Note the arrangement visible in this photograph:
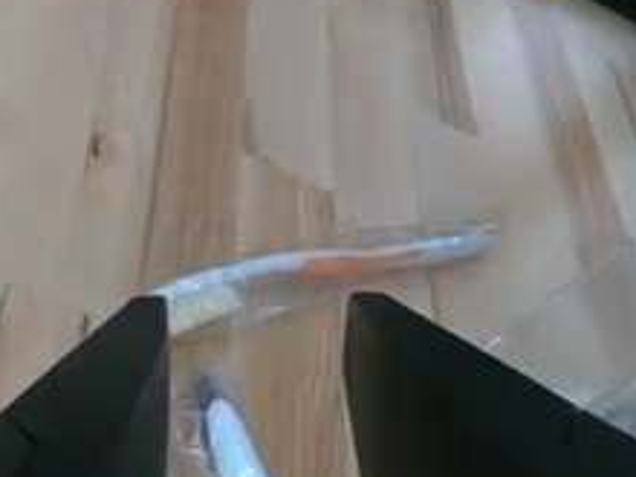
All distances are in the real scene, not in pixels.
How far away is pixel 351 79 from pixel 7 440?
39.2 centimetres

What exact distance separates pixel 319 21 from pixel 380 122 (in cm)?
6.4

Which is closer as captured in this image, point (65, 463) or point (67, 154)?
point (65, 463)

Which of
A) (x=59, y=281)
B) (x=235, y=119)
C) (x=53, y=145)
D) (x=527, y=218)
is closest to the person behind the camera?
(x=59, y=281)

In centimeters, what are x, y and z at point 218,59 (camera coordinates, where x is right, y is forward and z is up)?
(-4.4, 39.8, 7.7)

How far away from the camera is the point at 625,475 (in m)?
0.070

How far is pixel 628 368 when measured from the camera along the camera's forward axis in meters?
0.435

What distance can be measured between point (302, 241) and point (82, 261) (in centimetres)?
9.5

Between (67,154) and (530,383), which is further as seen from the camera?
(67,154)

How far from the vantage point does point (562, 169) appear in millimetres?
506

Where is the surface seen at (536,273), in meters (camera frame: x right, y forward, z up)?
(0.094, 0.436, -0.014)

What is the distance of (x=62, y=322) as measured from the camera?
28.0 centimetres

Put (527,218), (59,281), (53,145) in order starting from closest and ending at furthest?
(59,281), (53,145), (527,218)

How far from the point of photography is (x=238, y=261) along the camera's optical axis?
0.335 m

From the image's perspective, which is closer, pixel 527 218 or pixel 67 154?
pixel 67 154

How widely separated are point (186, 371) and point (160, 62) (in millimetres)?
141

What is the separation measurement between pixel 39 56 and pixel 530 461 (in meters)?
0.305

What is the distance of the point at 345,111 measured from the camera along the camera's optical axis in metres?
0.428

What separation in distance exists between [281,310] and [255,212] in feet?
0.139

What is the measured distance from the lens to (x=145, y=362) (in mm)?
85

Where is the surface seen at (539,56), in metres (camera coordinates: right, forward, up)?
(0.129, 0.574, 0.109)

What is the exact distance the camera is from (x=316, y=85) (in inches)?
16.81

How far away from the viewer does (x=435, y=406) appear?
8.2 cm
